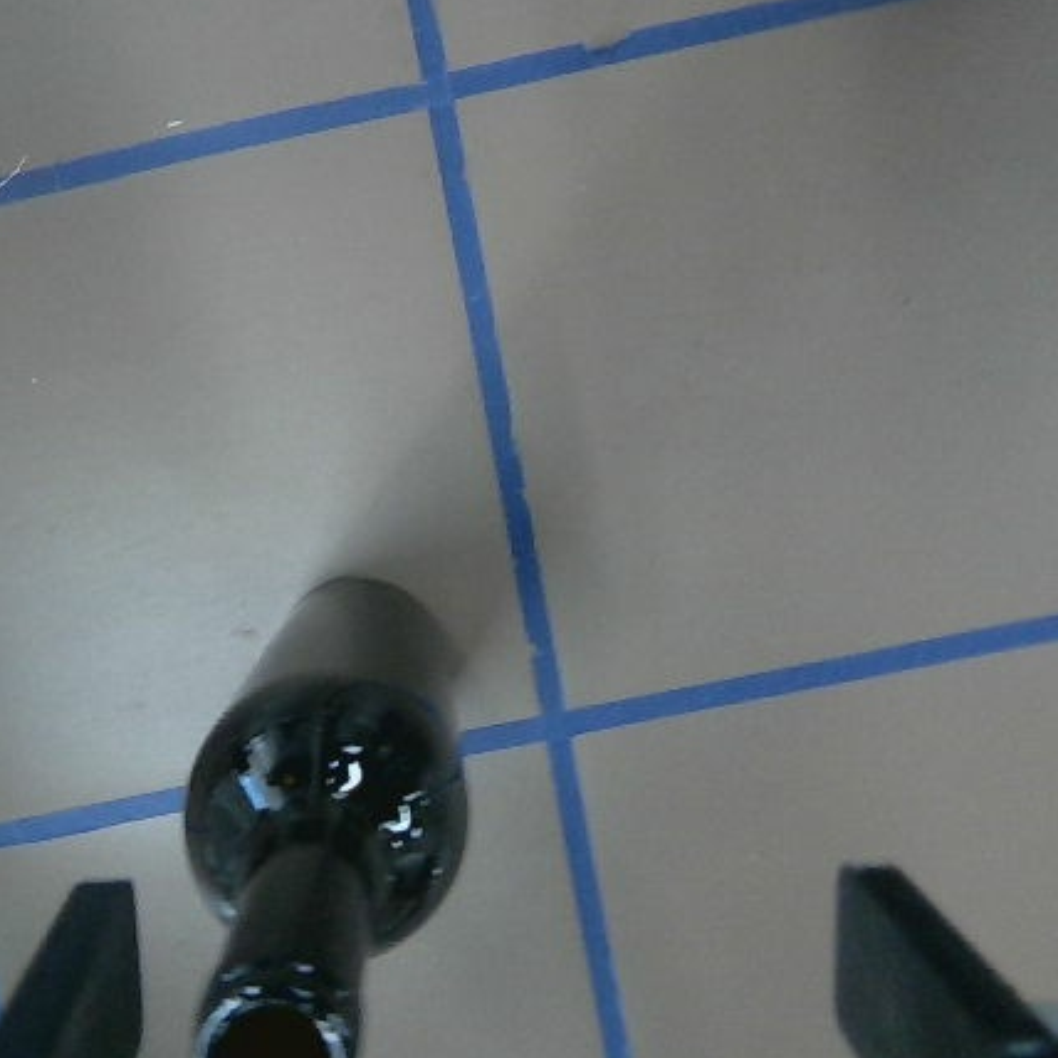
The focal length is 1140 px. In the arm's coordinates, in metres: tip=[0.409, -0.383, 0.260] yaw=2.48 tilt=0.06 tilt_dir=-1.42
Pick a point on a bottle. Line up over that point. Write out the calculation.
Bottle: pixel (325, 807)
Where the gripper would land: (460, 591)
Offset right in the image ~ -0.033 m
Offset up in the image ~ -0.022 m
Image right, in the arm's axes = (cos(yaw), sin(yaw)) = (cos(2.48), sin(2.48)) = (-0.789, 0.614)
Image up, in the arm's axes = (-sin(yaw), cos(yaw)) = (-0.614, -0.789)
Move = offset right * image right + offset up * image up = -0.033 * (-0.789, 0.614) + (-0.022) * (-0.614, -0.789) = (0.040, -0.003) m
Target = tip + move = (0.409, -0.383) + (0.040, -0.003) = (0.449, -0.386) m
Distance to move = sqrt(0.040**2 + (-0.003)**2) = 0.040 m
Lined up before moving (within 0.02 m)? 0.040 >= 0.02, so no
